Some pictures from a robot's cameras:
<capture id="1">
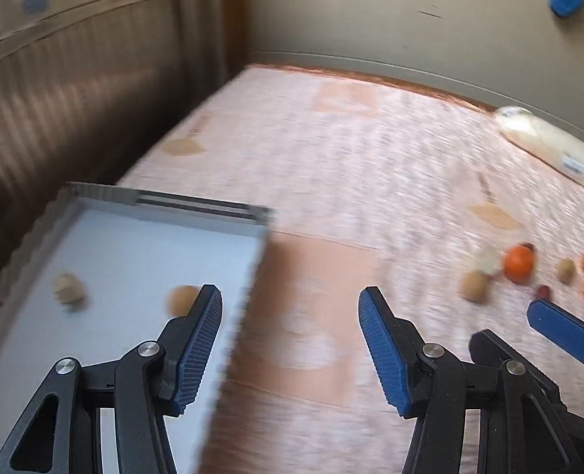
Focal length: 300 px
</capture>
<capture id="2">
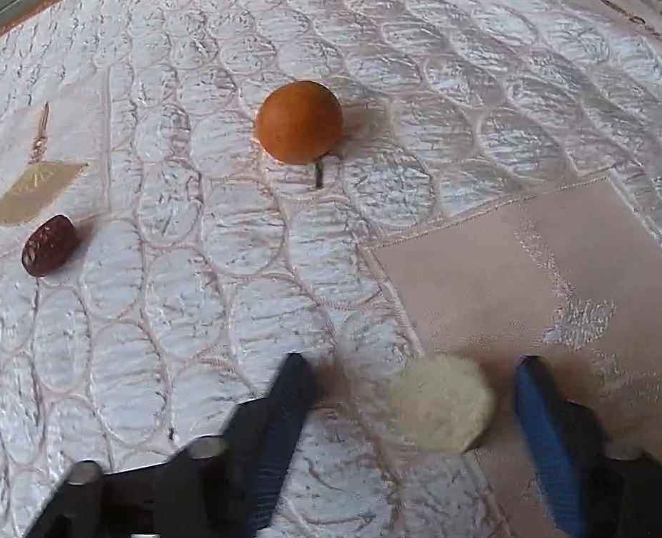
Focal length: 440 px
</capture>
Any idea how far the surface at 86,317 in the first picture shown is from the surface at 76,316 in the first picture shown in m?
0.011 m

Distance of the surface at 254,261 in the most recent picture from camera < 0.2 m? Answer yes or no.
yes

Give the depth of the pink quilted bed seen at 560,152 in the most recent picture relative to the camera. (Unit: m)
0.157 m

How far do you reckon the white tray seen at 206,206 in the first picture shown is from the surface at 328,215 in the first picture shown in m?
0.110 m

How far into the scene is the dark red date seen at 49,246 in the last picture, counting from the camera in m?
0.156 m

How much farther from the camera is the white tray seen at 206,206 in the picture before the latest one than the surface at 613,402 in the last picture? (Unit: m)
0.127 m

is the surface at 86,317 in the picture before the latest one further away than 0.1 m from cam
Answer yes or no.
yes

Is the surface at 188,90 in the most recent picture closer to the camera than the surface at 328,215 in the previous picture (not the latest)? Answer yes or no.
yes

